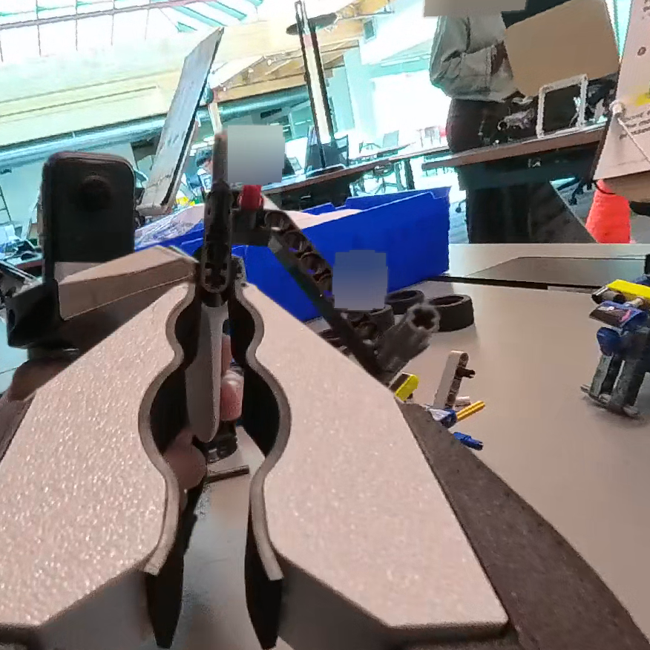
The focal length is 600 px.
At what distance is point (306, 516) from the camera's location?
7.6cm

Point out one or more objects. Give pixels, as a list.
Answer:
- skylight windows (88, 15)

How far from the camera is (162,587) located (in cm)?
6.9

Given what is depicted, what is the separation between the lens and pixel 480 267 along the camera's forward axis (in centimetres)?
77.9

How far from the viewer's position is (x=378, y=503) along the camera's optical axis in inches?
3.12

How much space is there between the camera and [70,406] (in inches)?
3.42

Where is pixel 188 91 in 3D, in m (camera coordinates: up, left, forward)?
(0.592, 0.364, 1.510)

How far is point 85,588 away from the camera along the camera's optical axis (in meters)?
0.062

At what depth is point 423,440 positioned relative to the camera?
0.092 metres

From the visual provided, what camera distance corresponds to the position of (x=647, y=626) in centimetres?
21.7
